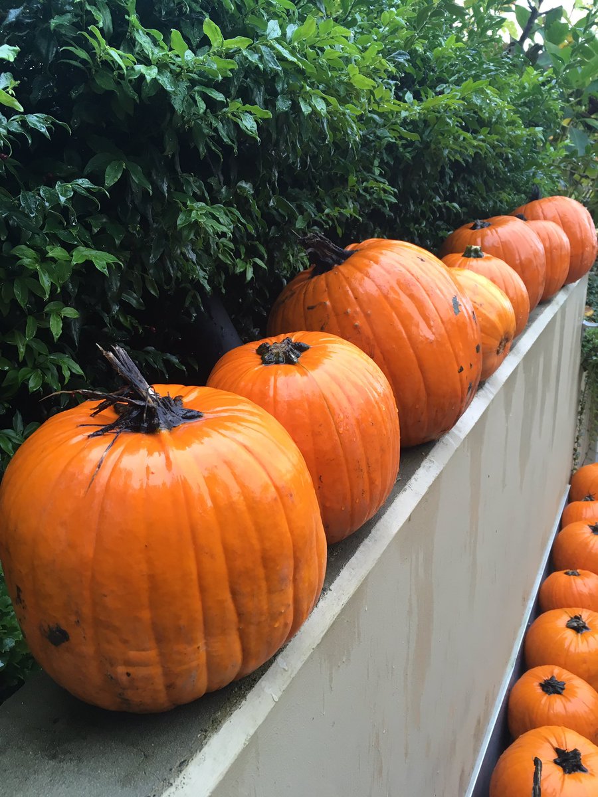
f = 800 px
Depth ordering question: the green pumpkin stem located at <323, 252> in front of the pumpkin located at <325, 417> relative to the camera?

No.

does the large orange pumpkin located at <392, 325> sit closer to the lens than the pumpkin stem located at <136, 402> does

No.

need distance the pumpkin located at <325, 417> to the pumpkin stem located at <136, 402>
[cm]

About 28.1 centimeters, straight-line.

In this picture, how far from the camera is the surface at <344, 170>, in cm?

138.9 centimeters or so.

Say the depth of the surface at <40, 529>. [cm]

Estimated at 79.7 centimeters.

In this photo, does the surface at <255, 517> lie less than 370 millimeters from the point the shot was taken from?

No.

